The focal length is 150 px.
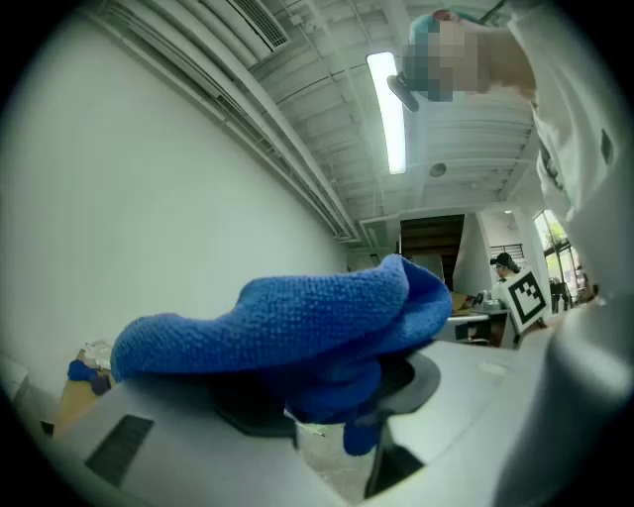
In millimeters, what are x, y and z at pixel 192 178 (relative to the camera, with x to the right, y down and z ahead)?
(-1001, -593, 902)

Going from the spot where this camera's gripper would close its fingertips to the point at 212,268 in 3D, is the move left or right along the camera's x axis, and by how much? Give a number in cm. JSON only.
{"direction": "left", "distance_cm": 85.9}

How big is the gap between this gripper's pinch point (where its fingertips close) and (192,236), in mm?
1261

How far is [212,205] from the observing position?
3.510ft

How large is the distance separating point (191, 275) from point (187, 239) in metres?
0.270

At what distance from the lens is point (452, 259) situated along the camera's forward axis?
3.074 m

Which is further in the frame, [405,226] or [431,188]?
[405,226]

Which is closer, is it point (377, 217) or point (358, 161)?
point (358, 161)

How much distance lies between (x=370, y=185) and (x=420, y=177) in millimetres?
773

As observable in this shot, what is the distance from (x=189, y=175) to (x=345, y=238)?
301.6cm

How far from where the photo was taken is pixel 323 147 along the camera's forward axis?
171.9 cm

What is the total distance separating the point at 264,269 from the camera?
154.3cm

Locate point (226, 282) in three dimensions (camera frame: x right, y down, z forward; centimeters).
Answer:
(-78.7, 25.0, 114.0)

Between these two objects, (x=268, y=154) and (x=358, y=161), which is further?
(x=358, y=161)

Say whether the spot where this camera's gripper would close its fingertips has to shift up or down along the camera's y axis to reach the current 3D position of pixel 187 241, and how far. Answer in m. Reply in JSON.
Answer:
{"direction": "up", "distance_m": 0.143}

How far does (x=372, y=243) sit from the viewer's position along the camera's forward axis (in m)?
3.868

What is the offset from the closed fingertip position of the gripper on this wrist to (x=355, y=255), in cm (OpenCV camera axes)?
(118.0, 3.5, 473.1)

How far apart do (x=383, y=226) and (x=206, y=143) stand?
3.448 metres

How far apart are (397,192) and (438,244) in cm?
163.2

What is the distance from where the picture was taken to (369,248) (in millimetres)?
4255

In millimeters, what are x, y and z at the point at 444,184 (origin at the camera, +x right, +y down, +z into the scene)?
(2017, -1110, 1867)

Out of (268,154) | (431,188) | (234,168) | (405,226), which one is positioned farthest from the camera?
(405,226)

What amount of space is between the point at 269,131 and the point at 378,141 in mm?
1260

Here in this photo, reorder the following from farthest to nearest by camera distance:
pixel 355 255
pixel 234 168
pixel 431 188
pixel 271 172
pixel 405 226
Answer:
pixel 355 255 → pixel 405 226 → pixel 431 188 → pixel 271 172 → pixel 234 168

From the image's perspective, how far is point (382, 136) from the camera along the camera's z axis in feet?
4.681

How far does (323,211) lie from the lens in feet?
8.510

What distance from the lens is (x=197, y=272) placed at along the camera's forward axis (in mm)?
932
